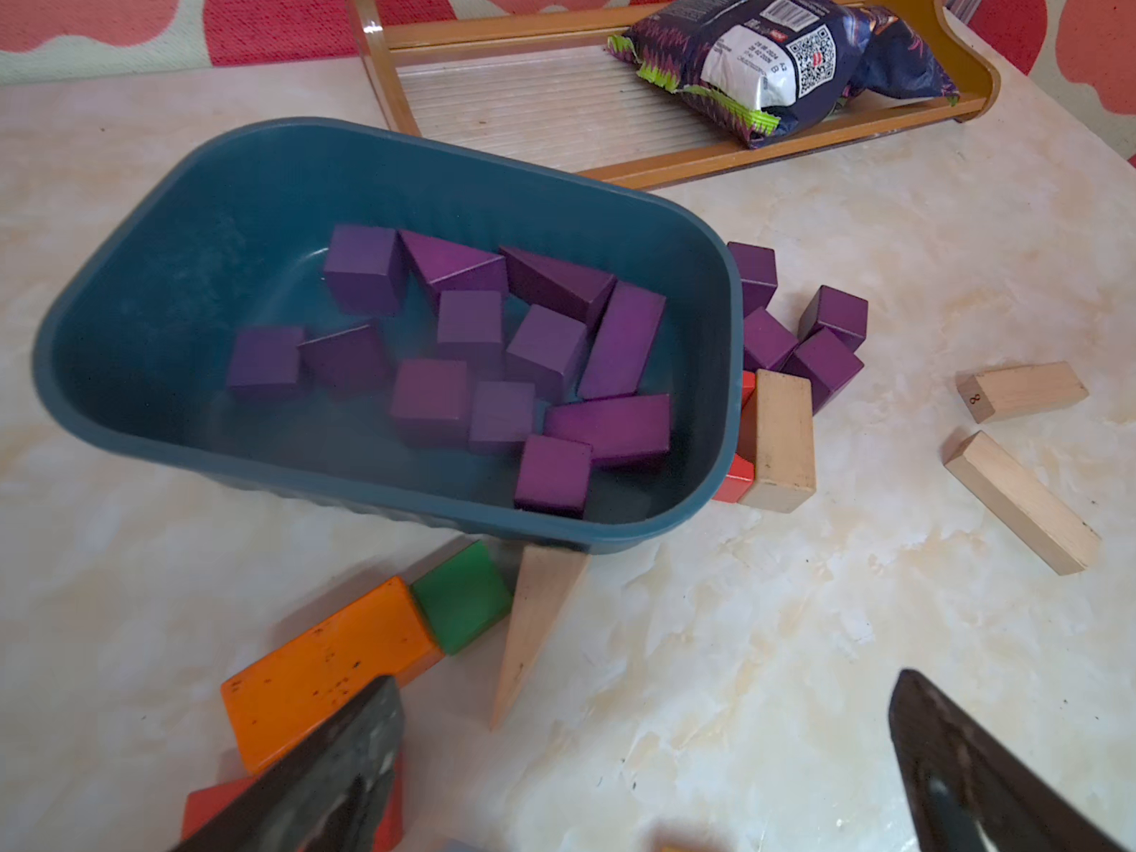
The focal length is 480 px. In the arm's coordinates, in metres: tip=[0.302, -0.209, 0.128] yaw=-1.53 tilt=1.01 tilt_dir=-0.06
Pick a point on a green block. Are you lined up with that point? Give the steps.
Green block: at (463, 598)
Going straight down, the gripper lands at: (596, 708)
Error right in the image ≈ -0.055 m
Error up in the image ≈ 0.034 m
Image right, in the arm's axes = (cos(yaw), sin(yaw)) = (cos(-1.53), sin(-1.53)) = (0.041, -0.999)
Image up, in the arm's axes = (-sin(yaw), cos(yaw)) = (0.999, 0.041)
Move = error right × image right + error up × image up = -0.055 × (0.041, -0.999) + 0.034 × (0.999, 0.041) = (0.032, 0.056) m
Goal = tip + move = (0.302, -0.209) + (0.032, 0.056) = (0.334, -0.153) m
Distance to move = √(0.032² + 0.056²) = 0.064 m
Lined up (within 0.02 m)? 0.064 ≥ 0.02, so no
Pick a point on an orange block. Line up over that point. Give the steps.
Orange block: at (326, 665)
Going straight down, the gripper lands at: (596, 708)
Error right in the image ≈ -0.093 m
Error up in the image ≈ 0.011 m
Image right, in the arm's axes = (cos(yaw), sin(yaw)) = (cos(-1.53), sin(-1.53)) = (0.041, -0.999)
Image up, in the arm's axes = (-sin(yaw), cos(yaw)) = (0.999, 0.041)
Move = error right × image right + error up × image up = -0.093 × (0.041, -0.999) + 0.011 × (0.999, 0.041) = (0.007, 0.093) m
Goal = tip + move = (0.302, -0.209) + (0.007, 0.093) = (0.309, -0.116) m
Distance to move = √(0.007² + 0.093²) = 0.093 m
Lined up before moving (within 0.02 m)? 0.093 ≥ 0.02, so no
